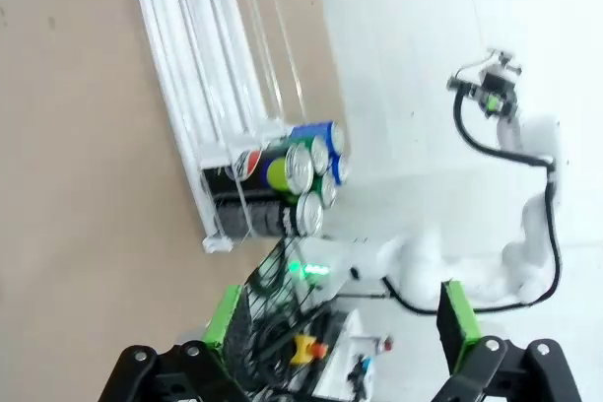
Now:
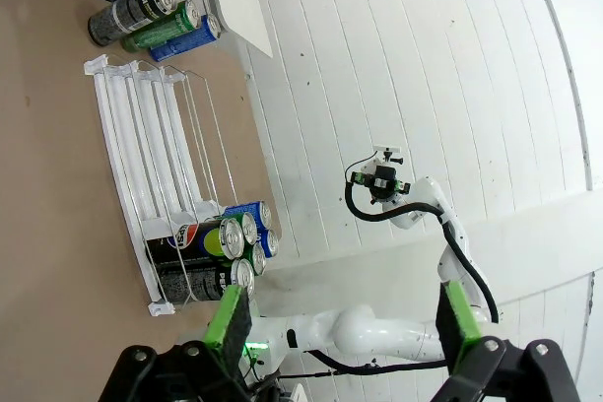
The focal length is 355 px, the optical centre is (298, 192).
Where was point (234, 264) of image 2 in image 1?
[300, 200]
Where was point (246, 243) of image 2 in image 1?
[316, 174]
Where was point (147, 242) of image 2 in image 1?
[202, 171]
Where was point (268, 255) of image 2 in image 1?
[339, 183]
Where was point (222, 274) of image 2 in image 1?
[286, 210]
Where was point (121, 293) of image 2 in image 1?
[172, 228]
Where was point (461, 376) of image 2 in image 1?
on the gripper
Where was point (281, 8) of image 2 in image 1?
out of view
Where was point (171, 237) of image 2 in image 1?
[230, 167]
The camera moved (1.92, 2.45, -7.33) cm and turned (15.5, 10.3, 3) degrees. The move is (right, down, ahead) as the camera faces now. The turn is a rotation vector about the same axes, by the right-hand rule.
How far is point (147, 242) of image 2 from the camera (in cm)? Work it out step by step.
Same point in image 1: (202, 171)
Lens distortion: too large to triangulate
Depth by eye ≈ 49.1 cm
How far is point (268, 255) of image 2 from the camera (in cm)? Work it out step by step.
Same point in image 1: (339, 183)
Lens distortion: small
With the camera's turn undone = (339, 183) rotated by (-15.5, -10.3, -3) degrees = (277, 280)
Parallax in y = 280 − 255 = 25 px
Pixels from centre = 280 − 192 = 88 px
Depth = (focal length × move down − pixels from centre × move ahead) / parallax = (355 × 2.45 − 88 × (-7.33)) / 25 = (869.75 − (-645.04)) / 25 = 1514.79 / 25 = 60.6 cm
